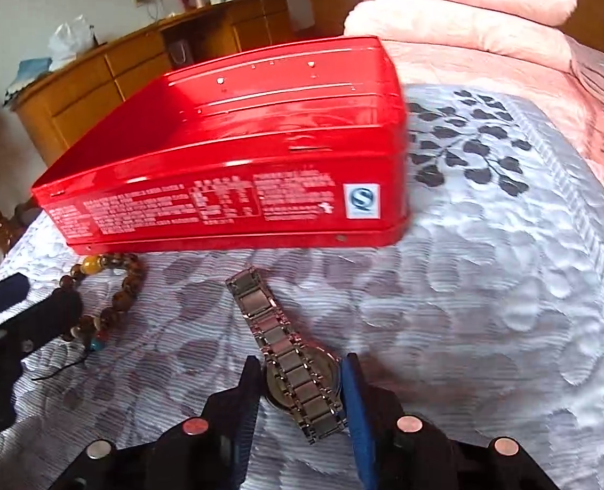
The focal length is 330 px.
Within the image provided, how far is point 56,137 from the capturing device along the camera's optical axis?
113.5 cm

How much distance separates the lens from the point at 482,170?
0.198 m

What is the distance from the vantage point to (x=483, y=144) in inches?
8.73

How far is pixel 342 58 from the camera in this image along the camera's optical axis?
29.0cm

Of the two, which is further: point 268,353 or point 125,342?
point 125,342

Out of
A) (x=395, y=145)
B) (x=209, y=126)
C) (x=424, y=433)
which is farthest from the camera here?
(x=209, y=126)

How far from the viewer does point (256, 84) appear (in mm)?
323

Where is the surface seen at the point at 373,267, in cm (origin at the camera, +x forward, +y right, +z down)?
(15.6, 3.5, 1.1)

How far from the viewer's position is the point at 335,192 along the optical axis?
144 millimetres

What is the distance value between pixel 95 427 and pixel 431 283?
0.571ft

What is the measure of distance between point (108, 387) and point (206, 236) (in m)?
0.096

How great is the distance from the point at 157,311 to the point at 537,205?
0.233 meters

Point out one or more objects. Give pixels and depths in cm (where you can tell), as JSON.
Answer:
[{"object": "silver metal watch", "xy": [296, 370], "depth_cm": 11.6}, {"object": "red box", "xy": [248, 157], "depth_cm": 13.7}, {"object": "bracelet", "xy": [114, 290]}]

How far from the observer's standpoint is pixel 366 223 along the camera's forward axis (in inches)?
6.06

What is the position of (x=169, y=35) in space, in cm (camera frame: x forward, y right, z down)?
(154.1, -76.6, -126.5)

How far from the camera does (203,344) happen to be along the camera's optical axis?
5.54 inches

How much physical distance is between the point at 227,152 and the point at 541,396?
165mm

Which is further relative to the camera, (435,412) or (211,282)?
(211,282)
